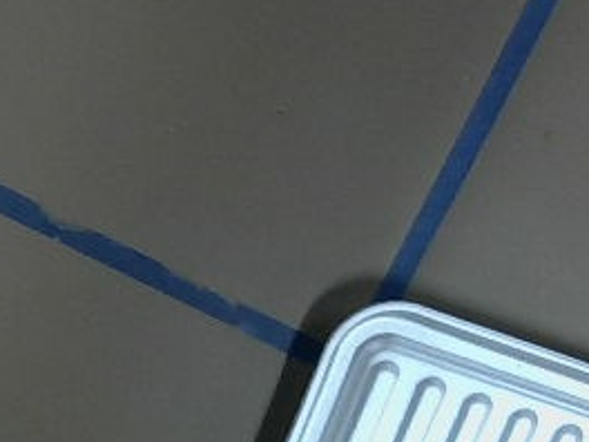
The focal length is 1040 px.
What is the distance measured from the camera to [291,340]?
40.1 cm

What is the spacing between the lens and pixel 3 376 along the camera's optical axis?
1.268 ft

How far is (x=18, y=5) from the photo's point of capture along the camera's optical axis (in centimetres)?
37.1

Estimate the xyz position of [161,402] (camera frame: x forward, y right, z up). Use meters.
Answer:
(0.397, -0.051, -0.071)

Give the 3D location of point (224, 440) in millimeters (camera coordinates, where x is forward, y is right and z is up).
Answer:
(402, -27, -86)

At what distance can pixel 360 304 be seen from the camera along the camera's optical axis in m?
0.403

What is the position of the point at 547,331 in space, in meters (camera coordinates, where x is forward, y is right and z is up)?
(0.415, 0.099, -0.044)

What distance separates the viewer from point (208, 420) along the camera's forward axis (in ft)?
1.313

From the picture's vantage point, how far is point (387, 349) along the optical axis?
1.324ft

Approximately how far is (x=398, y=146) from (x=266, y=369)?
9.8 cm

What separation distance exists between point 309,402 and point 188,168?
0.330 ft

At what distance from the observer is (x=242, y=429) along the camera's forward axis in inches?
15.84

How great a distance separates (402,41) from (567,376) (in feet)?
0.479

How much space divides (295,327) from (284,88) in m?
0.090

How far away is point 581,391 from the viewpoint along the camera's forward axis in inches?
16.48

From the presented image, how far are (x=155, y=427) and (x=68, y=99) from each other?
0.423 feet

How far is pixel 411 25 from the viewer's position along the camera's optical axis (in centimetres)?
39.2

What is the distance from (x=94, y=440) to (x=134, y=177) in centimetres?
10.4
